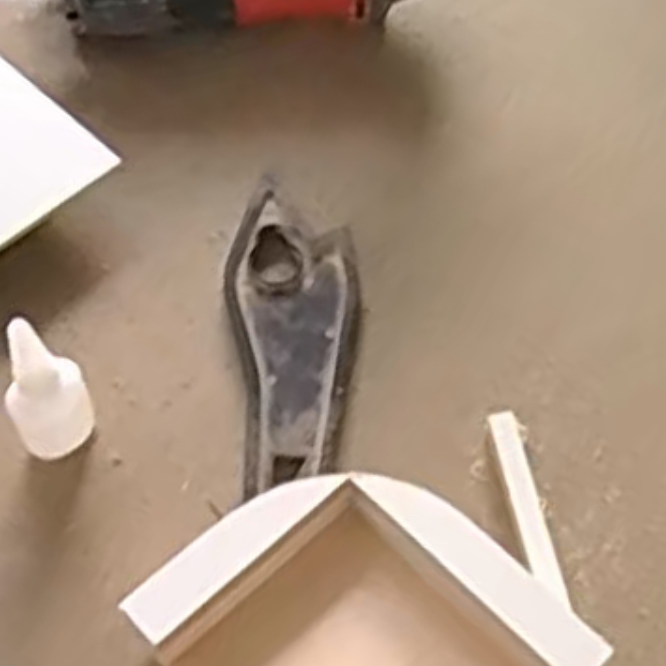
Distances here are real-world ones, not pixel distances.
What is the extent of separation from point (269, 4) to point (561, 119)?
19.2 cm

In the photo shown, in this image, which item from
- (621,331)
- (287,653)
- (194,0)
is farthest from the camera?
(194,0)

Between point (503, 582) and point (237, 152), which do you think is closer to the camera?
point (503, 582)

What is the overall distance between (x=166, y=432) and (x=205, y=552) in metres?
0.094

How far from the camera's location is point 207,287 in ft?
2.361

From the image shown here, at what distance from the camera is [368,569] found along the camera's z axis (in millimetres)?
607

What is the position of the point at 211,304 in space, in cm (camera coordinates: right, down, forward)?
(-6.8, -1.6, 71.4)

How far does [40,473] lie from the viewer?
0.663 m

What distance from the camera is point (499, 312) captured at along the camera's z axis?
711mm

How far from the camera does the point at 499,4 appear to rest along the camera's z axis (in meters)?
0.833

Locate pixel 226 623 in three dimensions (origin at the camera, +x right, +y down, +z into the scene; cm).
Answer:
(-5.0, 13.6, 59.2)

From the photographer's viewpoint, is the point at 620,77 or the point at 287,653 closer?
the point at 287,653

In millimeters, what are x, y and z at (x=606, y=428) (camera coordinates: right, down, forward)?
(149, 52, 678)

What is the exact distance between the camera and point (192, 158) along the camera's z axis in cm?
76.1

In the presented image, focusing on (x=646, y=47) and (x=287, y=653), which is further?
(x=646, y=47)

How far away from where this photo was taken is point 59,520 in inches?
25.60

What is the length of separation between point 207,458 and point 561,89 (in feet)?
1.069

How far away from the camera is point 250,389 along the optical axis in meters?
0.684

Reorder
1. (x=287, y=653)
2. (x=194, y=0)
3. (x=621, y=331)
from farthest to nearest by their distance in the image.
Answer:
1. (x=194, y=0)
2. (x=621, y=331)
3. (x=287, y=653)

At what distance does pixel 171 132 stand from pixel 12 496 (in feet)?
0.800

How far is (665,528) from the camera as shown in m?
0.651

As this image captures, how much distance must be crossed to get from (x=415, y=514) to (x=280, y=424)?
9.8 cm

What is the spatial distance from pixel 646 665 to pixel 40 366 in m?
0.329
